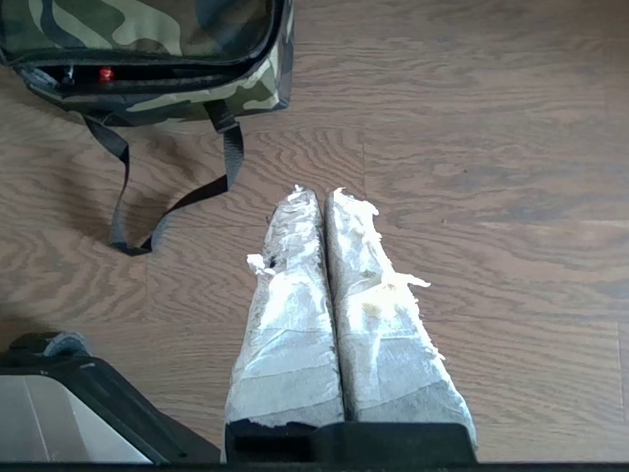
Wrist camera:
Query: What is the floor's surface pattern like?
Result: It has a brown wood-grain pattern with plank seams.
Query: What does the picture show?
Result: A gripper with two worn, tape-wrapped fingers points over a wood-grain floor, with an open camouflage bag at the upper left and a black and grey object at the lower left.
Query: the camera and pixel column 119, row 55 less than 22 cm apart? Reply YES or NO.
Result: NO.
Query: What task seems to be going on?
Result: The gripper may be about to handle the open bag or something in it, but it isn't holding anything yet.
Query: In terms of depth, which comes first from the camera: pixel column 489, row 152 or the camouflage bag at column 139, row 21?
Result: The camouflage bag at column 139, row 21.
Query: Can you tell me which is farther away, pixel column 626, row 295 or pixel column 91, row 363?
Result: Pixel column 626, row 295.
